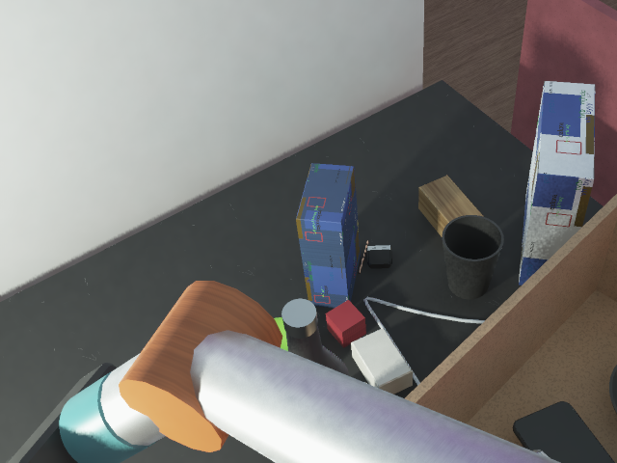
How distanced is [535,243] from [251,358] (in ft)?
2.08

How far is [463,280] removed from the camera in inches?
40.08

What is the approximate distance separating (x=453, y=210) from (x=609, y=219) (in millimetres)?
229

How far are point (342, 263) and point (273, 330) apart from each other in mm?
485

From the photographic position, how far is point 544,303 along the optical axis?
35.75 inches

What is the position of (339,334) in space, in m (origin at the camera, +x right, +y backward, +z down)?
(0.039, -1.007, 0.128)

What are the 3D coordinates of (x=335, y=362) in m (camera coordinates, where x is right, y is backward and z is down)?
(0.025, -0.760, 0.123)

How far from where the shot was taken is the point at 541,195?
93.0 centimetres

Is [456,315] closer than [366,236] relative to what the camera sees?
Yes

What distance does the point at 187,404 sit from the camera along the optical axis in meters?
0.46

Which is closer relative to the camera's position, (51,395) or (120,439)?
(120,439)

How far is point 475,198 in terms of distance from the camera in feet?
3.84

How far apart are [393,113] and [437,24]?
1348 mm

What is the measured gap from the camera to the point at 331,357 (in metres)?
0.76

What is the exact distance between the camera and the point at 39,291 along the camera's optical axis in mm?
1129

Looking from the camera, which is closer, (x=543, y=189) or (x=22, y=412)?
(x=543, y=189)

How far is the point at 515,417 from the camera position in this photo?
0.94 m
